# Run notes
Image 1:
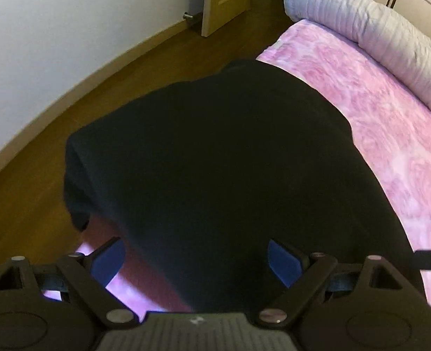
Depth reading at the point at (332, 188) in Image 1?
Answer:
I'd say 25.1 cm.
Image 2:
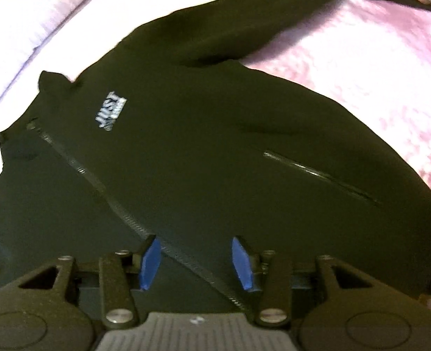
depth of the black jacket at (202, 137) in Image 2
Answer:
It's roughly 27.0 cm from the lens.
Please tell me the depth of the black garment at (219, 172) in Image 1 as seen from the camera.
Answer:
Close to 22.4 cm.
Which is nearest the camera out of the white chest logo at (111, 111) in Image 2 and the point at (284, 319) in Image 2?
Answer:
That would be the point at (284, 319) in Image 2.
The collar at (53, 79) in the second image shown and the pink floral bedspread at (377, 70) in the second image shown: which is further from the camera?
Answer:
I think the collar.
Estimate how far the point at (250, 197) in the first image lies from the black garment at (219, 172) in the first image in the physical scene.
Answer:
Somewhere around 3.4 cm.
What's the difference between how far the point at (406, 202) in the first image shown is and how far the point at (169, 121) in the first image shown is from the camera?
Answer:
I'd say 7.9 cm.
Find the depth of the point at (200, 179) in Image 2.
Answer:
Estimated at 25.4 cm.
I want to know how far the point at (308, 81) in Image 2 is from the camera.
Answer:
Close to 29.2 cm.
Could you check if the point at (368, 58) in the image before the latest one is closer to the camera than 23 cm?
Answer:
nope
